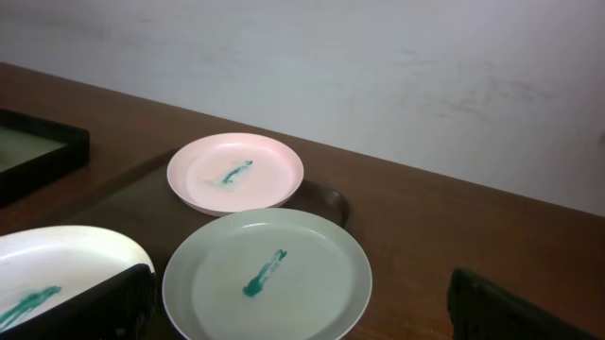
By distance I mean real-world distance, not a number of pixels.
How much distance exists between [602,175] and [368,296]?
0.541 metres

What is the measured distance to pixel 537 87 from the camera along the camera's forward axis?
0.504 metres

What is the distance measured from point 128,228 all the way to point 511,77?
2.013 ft

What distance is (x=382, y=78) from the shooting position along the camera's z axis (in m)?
0.565

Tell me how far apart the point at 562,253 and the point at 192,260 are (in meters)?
0.498

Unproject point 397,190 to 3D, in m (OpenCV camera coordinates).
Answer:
(0.166, 0.036, 0.520)

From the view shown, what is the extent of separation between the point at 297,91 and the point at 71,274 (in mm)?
470

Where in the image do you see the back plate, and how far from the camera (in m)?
[236, 175], 0.453 m

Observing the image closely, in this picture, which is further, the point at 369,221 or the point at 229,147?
the point at 229,147

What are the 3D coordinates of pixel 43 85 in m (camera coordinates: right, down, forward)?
(-0.581, -0.190, 0.689)

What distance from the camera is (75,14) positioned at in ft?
2.217

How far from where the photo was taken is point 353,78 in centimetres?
57.8

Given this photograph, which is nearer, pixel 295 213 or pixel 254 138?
pixel 295 213

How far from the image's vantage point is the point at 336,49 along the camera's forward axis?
564 millimetres

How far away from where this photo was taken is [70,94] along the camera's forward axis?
2.192ft

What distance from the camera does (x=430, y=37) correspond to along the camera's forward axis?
51.7 centimetres

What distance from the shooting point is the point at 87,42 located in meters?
0.697

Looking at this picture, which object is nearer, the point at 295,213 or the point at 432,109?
the point at 295,213
